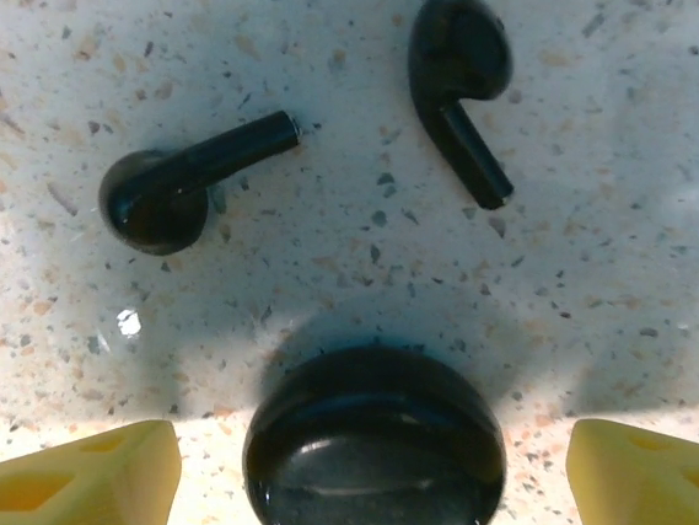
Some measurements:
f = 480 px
The distance from the camera to the closed black case located at <375, 451> is 8.3cm.
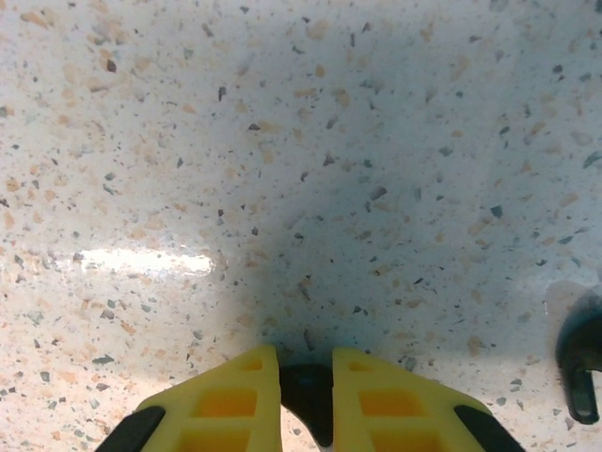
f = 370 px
The distance from the camera to the surface at <314, 211> is 7.9cm.
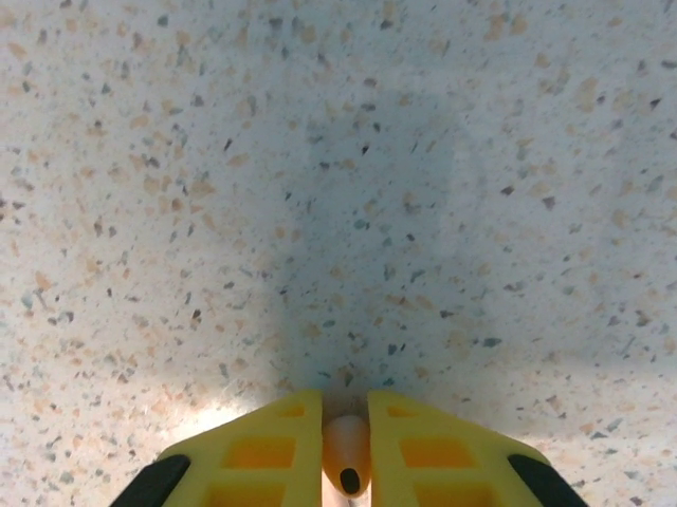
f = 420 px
The distance from the camera to the speckled beige worktop located at <318, 158> is 8.3cm.
